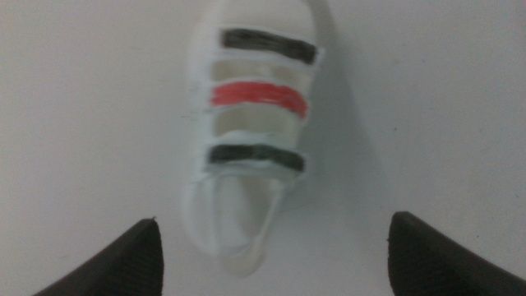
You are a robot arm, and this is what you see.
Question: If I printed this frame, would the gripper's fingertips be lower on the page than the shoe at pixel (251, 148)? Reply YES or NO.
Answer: YES

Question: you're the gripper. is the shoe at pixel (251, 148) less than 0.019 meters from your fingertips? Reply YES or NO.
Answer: NO

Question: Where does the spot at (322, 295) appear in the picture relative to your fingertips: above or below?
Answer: below

